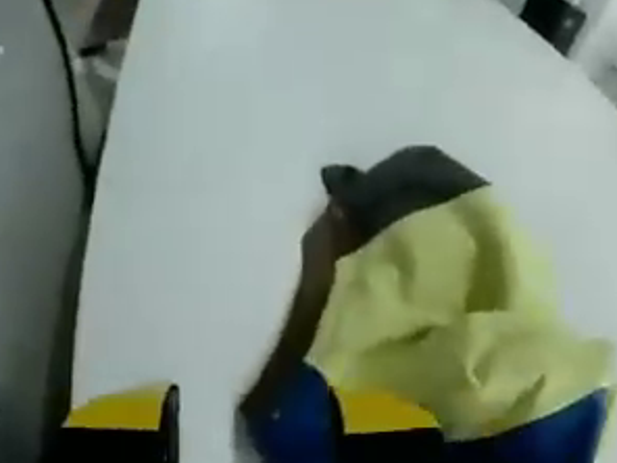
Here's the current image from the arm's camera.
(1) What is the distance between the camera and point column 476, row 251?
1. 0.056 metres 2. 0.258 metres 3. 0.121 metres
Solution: 2. 0.258 metres
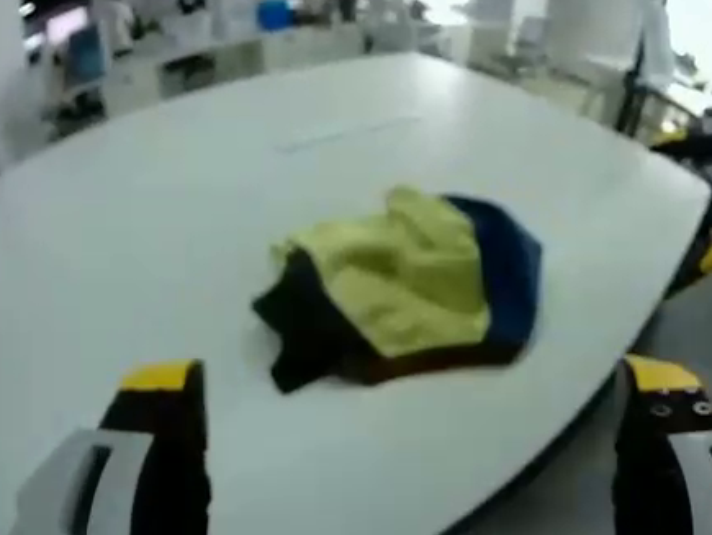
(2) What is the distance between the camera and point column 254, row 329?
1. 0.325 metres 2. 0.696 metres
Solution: 1. 0.325 metres
